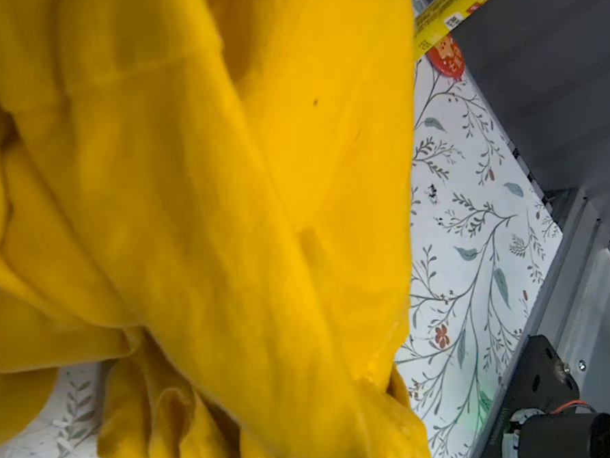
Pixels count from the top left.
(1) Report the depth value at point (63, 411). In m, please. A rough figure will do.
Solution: 0.18 meters
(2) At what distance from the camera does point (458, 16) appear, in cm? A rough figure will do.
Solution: 37 centimeters
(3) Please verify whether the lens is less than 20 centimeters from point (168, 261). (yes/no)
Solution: yes
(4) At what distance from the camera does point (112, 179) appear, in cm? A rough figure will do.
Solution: 8 centimeters
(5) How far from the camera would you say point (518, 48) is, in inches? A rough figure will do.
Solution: 19 inches
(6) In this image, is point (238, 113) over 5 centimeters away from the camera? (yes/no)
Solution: yes
